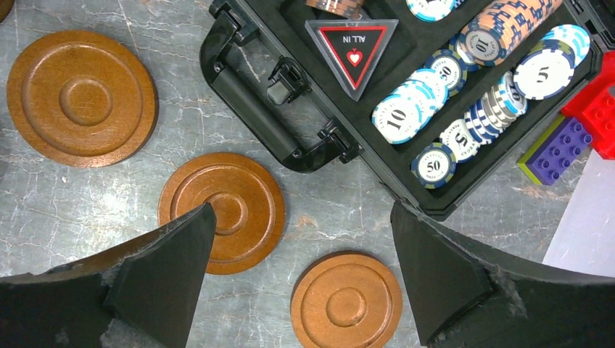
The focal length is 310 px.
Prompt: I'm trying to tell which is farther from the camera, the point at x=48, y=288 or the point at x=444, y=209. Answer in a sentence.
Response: Looking at the point at x=48, y=288 and the point at x=444, y=209, the one further back is the point at x=444, y=209.

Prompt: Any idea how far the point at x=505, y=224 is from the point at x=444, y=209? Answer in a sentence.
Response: The direct distance between the point at x=505, y=224 and the point at x=444, y=209 works out to 0.12m.

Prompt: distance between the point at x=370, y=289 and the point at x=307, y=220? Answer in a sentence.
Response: A string stretched from the point at x=370, y=289 to the point at x=307, y=220 would measure 0.09m.

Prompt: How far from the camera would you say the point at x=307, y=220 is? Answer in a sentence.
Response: Measured from the camera, the point at x=307, y=220 is 0.30m away.

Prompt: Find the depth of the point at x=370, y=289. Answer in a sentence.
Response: As far as I can tell, the point at x=370, y=289 is 0.30m from the camera.

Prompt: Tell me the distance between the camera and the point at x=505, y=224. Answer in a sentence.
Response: The point at x=505, y=224 has a depth from the camera of 0.32m.

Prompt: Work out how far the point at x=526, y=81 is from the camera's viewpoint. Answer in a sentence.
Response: The distance from the camera to the point at x=526, y=81 is 0.26m.

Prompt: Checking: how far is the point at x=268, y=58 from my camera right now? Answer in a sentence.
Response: Along the camera's viewing axis, the point at x=268, y=58 is 0.28m out.

